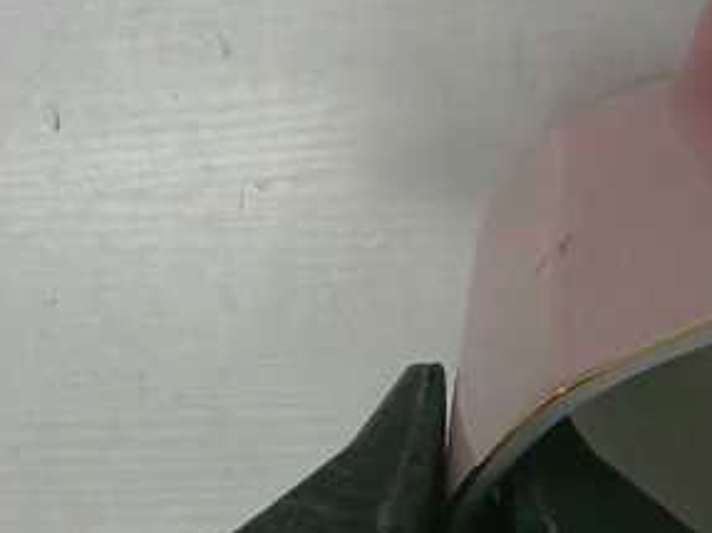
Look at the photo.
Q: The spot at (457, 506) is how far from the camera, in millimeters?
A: 105 mm
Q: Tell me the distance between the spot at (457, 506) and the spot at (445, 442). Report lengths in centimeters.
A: 1.1 cm
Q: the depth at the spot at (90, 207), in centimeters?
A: 21.6 cm
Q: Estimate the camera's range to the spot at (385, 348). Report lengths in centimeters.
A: 22.5 cm
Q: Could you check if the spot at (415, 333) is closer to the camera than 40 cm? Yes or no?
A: Yes
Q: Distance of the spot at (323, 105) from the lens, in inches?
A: 7.9 in
